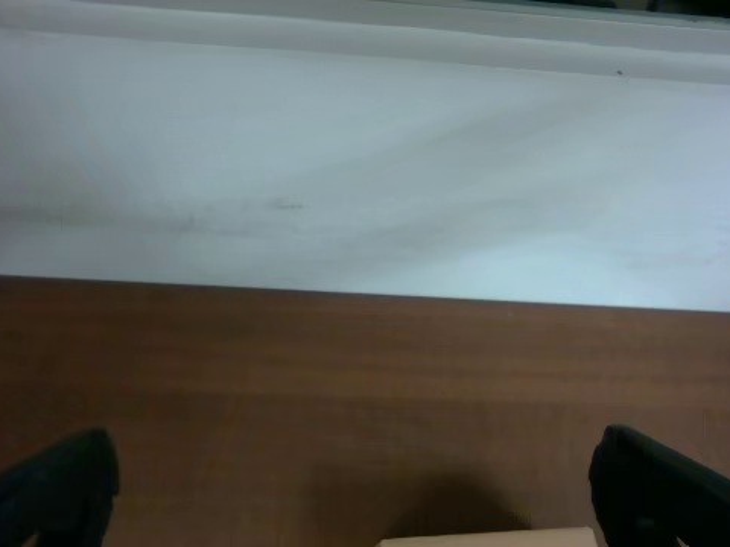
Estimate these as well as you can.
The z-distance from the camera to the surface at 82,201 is 55.2 cm.
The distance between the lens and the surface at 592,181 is 51.8 cm.
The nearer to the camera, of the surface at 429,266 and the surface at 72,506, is the surface at 72,506.
